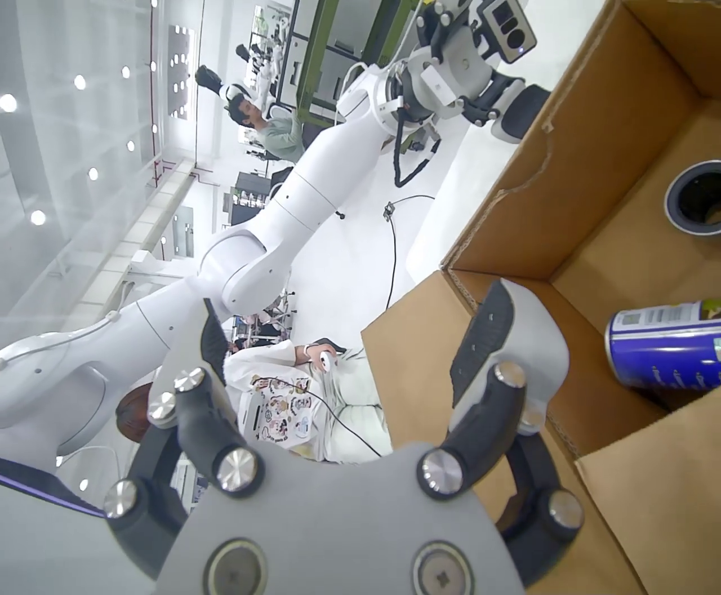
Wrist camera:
distance camera to the surface at x=453, y=27 - 20.5cm
Euclidean distance the surface at x=523, y=218 to the surface at x=202, y=74 - 306.1cm
nearest to cam (the surface at x=202, y=74|the surface at x=568, y=142) - The surface at x=568, y=142
camera-to-surface at x=523, y=218 distance - 24.2cm
depth to the surface at x=611, y=418 - 19.0cm
farther from camera (the surface at x=355, y=367 vs the surface at x=572, y=475) - The surface at x=355, y=367
measured distance the surface at x=572, y=475 to the surface at x=453, y=27 - 33.7cm
